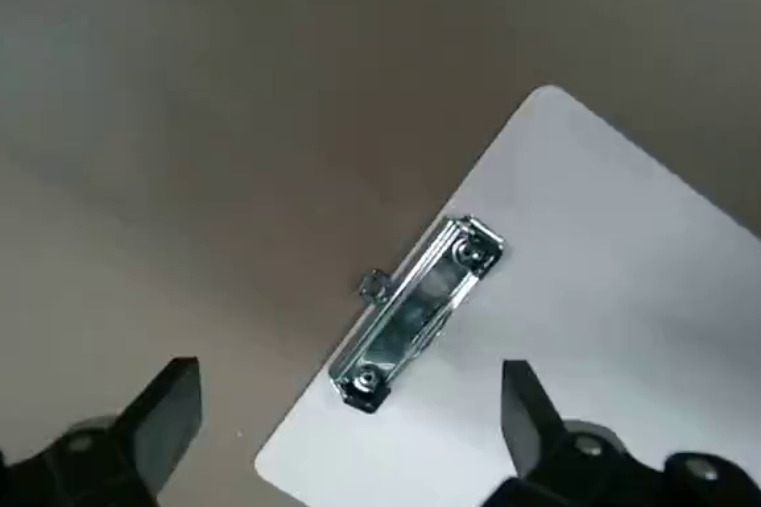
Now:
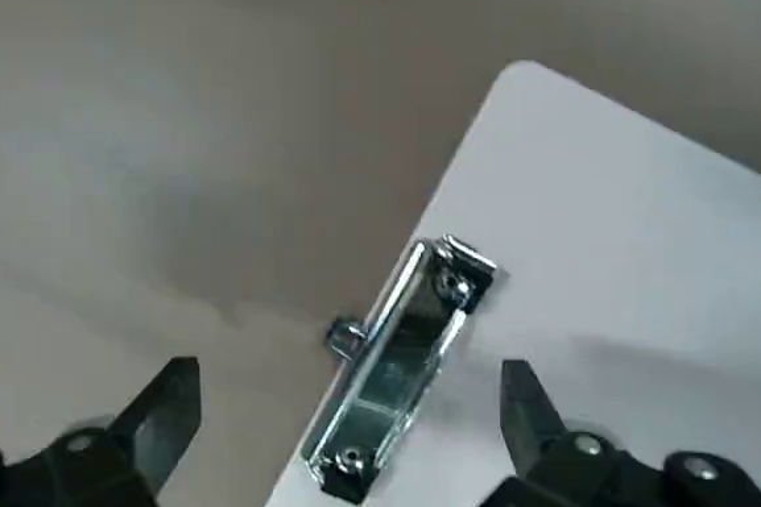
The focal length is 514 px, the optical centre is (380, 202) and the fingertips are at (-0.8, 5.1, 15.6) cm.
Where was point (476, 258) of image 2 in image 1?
[489, 235]
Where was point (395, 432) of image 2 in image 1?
[407, 361]
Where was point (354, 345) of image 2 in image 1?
[381, 293]
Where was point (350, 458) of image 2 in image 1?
[366, 380]
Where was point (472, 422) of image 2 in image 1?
[477, 358]
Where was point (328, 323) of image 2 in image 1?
[359, 275]
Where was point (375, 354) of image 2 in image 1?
[398, 301]
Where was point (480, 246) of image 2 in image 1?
[493, 226]
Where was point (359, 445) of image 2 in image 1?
[375, 370]
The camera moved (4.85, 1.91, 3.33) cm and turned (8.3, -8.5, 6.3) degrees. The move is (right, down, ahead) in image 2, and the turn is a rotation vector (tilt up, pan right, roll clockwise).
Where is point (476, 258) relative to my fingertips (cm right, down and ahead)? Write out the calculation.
In image 1: (489, 235)
Lens distortion: small
Corrected for the turn = (489, 235) rotated by (-8.3, 8.5, -6.3) degrees = (582, 297)
Disparity in x = 582 - 476 = 106 px
Pixels from centre = 582 - 380 = 202 px
Depth = (focal length * move right - pixels from centre * move ahead) / disparity = (514 * 4.85 - 202 * 3.33) / 106 = (2492.9 - 672.66) / 106 = 1820.24 / 106 = 17.2 cm
Right of the camera = (x - centre x) * depth / focal length = (476 - 380) * 17.2 / 514 = 3.2 cm
Down from the camera = (y - centre y) * depth / focal length = (258 - 202) * 17.2 / 514 = 1.9 cm
Offset = (right, down, depth) - fingertips = (3.2, 1.9, 17.2) - (-0.8, 5.1, 15.6) = (4.0, -3.2, 1.6) cm
Between the fingers? no
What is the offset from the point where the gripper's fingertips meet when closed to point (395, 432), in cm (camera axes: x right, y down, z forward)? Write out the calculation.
In image 1: (407, 361)
Lens distortion: small
Corrected for the turn = (407, 361) rotated by (-8.3, 8.5, -6.3) degrees = (512, 443)
Disparity in x = 512 - 395 = 117 px
Pixels from centre = 512 - 380 = 132 px
Depth = (focal length * move right - pixels from centre * move ahead) / disparity = (514 * 4.85 - 132 * 3.33) / 117 = (2492.9 - 439.56) / 117 = 2053.34 / 117 = 17.5 cm
Right of the camera = (x - centre x) * depth / focal length = (395 - 380) * 17.5 / 514 = 0.5 cm
Down from the camera = (y - centre y) * depth / focal length = (432 - 202) * 17.5 / 514 = 7.8 cm
Offset = (right, down, depth) - fingertips = (0.5, 7.8, 17.5) - (-0.8, 5.1, 15.6) = (1.3, 2.7, 1.9) cm
Between the fingers? no
